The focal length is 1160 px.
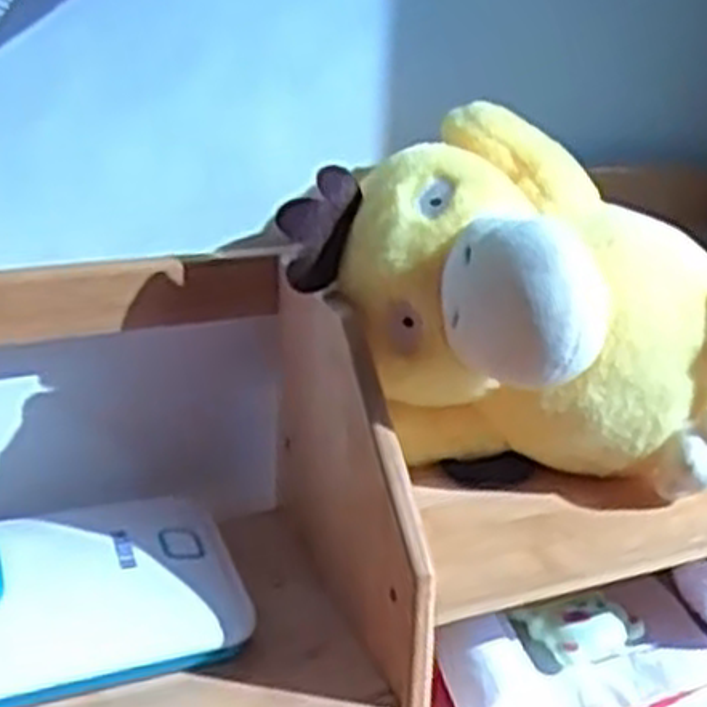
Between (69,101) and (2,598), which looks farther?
(69,101)

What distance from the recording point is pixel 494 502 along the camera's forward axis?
1.760 feet

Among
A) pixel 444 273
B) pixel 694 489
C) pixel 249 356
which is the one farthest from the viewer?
pixel 249 356

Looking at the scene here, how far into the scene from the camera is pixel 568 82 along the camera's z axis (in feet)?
2.52

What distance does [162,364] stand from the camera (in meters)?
0.58

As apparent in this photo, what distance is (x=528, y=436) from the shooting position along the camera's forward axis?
531 millimetres

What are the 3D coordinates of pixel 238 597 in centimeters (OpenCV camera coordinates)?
(-4.8, 10.3, 51.9)

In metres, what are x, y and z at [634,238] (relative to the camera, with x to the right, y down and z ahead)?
(0.132, -0.054, 0.533)

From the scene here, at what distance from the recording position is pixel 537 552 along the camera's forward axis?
0.50 metres

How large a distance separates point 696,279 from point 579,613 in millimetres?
200

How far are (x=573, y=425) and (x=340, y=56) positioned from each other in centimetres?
24.4

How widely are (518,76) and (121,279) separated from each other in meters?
0.33

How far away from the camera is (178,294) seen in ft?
1.82

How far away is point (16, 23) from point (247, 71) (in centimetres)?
11.5

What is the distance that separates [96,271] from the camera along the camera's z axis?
0.53m

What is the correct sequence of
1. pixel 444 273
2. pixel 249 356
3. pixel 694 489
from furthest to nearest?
pixel 249 356 → pixel 694 489 → pixel 444 273

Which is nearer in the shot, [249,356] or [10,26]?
[10,26]

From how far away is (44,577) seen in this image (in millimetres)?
520

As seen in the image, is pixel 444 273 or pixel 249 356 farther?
pixel 249 356

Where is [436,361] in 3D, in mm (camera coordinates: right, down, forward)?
(36, 3, 500)

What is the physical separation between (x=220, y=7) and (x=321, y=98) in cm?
11.4

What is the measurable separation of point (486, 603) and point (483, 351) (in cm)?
10.1

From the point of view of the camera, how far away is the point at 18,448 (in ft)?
1.94
